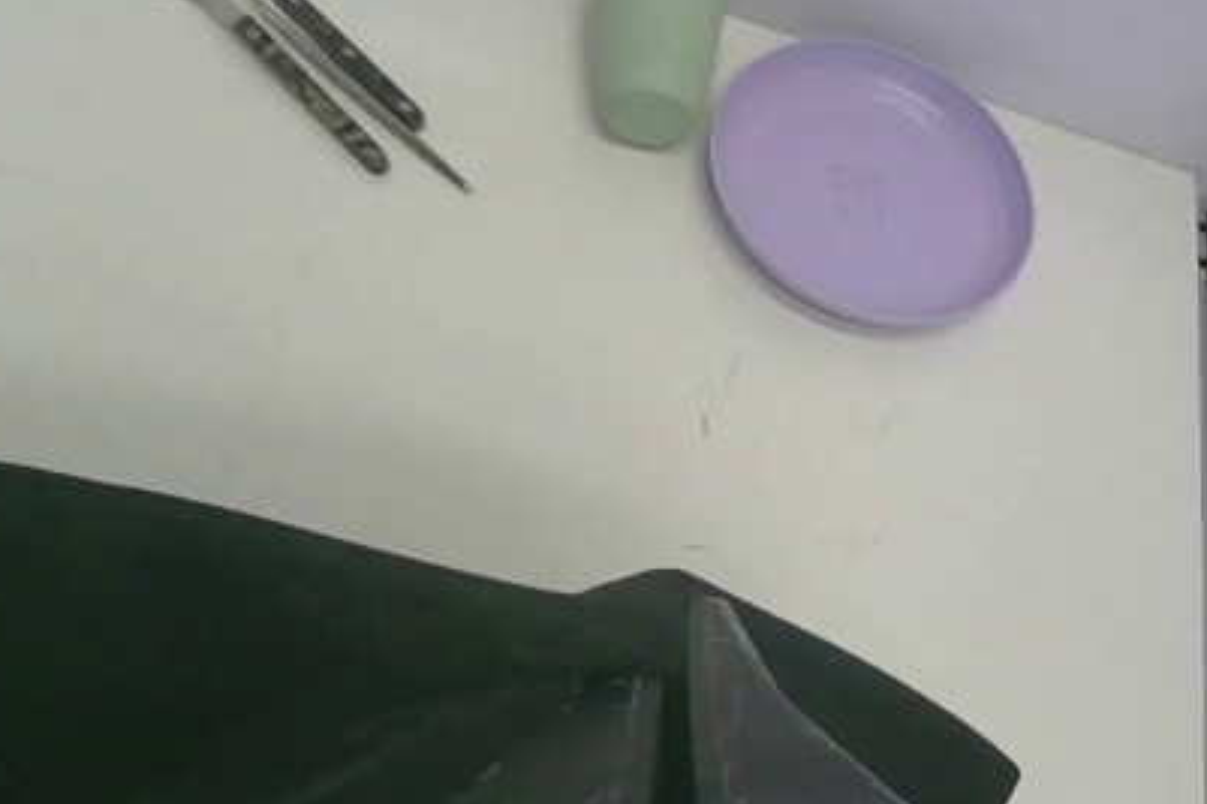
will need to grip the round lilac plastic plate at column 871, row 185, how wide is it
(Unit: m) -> 0.194m
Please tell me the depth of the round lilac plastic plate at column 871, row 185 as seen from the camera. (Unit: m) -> 0.694m
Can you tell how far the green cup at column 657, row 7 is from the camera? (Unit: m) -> 0.631m
